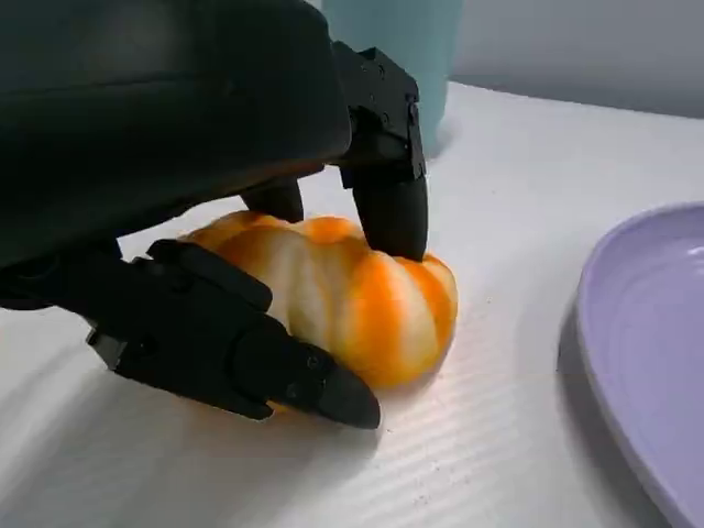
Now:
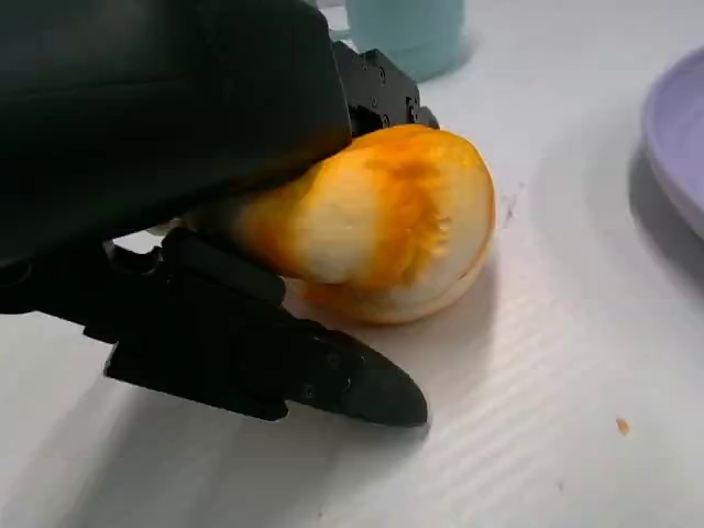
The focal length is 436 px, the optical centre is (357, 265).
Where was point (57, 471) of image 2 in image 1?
out of view
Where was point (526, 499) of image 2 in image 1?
out of view
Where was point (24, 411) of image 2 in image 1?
out of view
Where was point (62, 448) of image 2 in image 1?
out of view
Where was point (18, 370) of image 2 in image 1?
out of view
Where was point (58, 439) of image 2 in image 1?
out of view
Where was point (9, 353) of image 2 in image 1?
out of view
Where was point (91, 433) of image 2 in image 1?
out of view
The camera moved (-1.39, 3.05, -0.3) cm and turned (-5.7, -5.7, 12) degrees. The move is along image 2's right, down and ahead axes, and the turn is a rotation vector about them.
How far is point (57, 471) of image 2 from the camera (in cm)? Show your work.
Same point in image 1: out of view, so can't triangulate
Depth by eye ~ 14.4 cm
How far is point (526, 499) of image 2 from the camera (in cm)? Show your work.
Same point in image 1: out of view, so can't triangulate
Depth by eye ~ 10.4 cm
